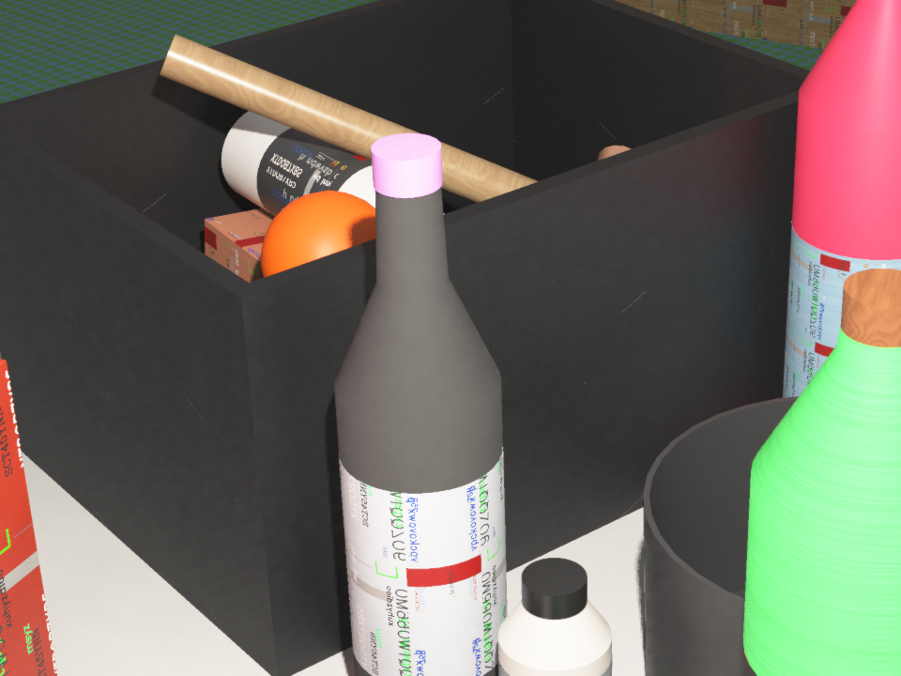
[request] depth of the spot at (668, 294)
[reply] The spot at (668, 294) is at a depth of 1072mm.
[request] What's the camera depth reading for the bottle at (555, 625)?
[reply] The distance between the lens and the bottle at (555, 625) is 880mm.
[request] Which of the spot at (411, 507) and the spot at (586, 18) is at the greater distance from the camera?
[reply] Checking the spot at (411, 507) against the spot at (586, 18), the farther from the camera turns out to be the spot at (586, 18).
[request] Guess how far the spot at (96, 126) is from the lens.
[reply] Measured from the camera, the spot at (96, 126) is 1149mm away.
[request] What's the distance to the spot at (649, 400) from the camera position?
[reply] The distance from the camera to the spot at (649, 400) comes out to 1095mm.
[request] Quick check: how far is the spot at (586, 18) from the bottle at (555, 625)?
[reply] The Euclidean distance from the spot at (586, 18) to the bottle at (555, 625) measures 500mm.
